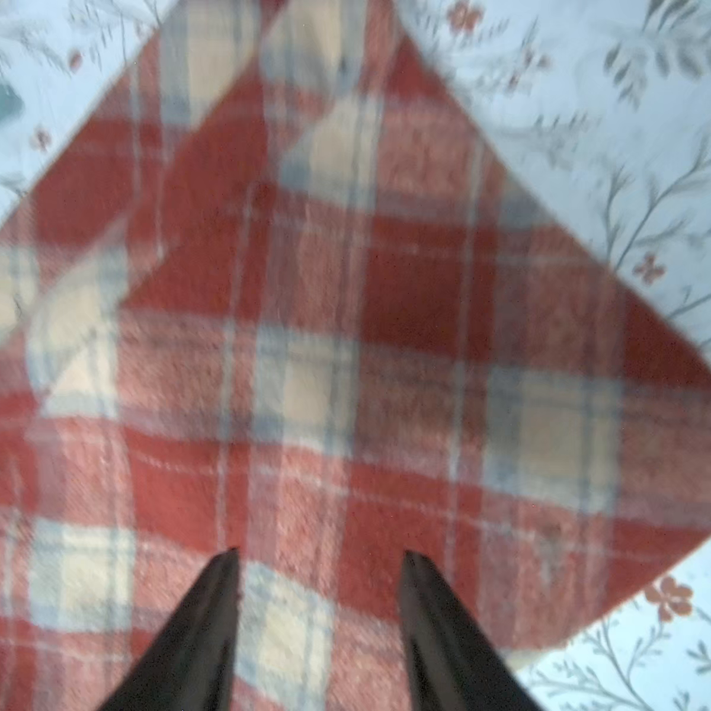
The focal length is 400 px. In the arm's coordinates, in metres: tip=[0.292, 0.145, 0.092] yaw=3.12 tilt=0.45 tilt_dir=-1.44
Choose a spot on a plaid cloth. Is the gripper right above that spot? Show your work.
Plaid cloth: pixel (279, 339)
Going straight down, the gripper lands at: (343, 475)
Gap right in the picture ≈ -0.028 m
Gap up in the picture ≈ 0.054 m
Picture right, in the arm's axes = (cos(yaw), sin(yaw)) = (cos(3.12), sin(3.12)) = (-1.000, 0.022)
Picture up, in the arm's axes = (-sin(yaw), cos(yaw)) = (-0.022, -1.000)
Move = gap right × picture right + gap up × picture up = -0.028 × (-1.000, 0.022) + 0.054 × (-0.022, -1.000) = (0.027, -0.055) m
Goal = tip + move = (0.292, 0.145) + (0.027, -0.055) = (0.319, 0.090) m
Length of the move = √(0.027² + (-0.055)²) = 0.061 m
Lined up (within 0.02 m)? 0.061 ≥ 0.02, so no
